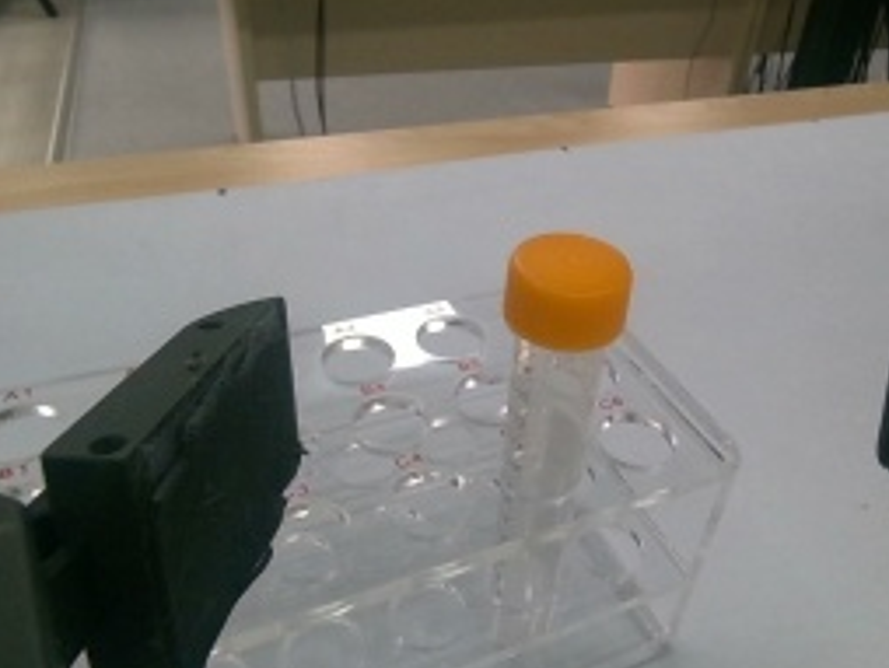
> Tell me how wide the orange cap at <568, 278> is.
Approximately 0.020 m
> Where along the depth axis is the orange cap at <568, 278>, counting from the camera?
Approximately 0.124 m
